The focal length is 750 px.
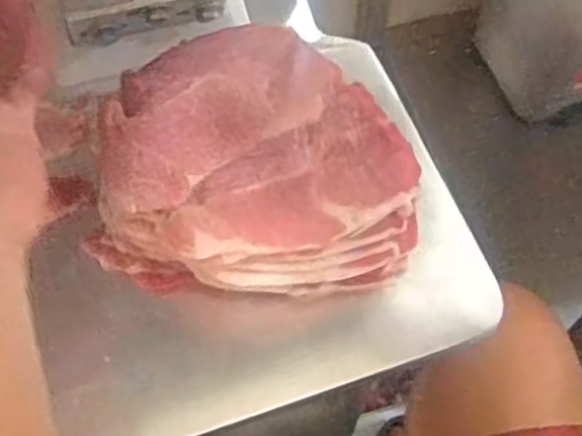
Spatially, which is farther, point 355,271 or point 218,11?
point 218,11

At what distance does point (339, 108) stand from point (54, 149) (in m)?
0.181

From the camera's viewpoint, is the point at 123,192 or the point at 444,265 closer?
the point at 123,192

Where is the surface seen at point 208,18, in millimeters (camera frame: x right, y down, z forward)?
(-53, -127, 477)

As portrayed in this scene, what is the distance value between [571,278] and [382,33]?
0.490 m

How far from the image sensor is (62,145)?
465mm

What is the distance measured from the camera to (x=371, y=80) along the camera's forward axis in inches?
19.83

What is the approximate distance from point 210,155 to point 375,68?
0.169 m

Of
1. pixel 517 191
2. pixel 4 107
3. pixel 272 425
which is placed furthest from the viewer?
pixel 517 191

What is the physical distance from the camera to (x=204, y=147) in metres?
0.391

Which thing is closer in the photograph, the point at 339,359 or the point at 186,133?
the point at 186,133

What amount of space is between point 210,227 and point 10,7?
0.151 meters

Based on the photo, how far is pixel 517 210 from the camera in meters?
1.203

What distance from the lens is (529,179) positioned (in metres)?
1.175

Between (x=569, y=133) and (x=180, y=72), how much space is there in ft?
2.707

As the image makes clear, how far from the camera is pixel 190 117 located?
395 millimetres

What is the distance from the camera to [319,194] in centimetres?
39.1

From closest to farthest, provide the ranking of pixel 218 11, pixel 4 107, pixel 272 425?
pixel 4 107, pixel 218 11, pixel 272 425

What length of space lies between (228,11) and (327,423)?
454 mm

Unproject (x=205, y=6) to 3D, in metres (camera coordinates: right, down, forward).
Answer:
(-0.053, -0.132, 0.470)

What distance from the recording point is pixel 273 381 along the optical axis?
0.441 metres

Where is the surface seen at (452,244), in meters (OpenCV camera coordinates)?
(0.097, 0.016, 0.446)

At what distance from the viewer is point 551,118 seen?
1.103 meters
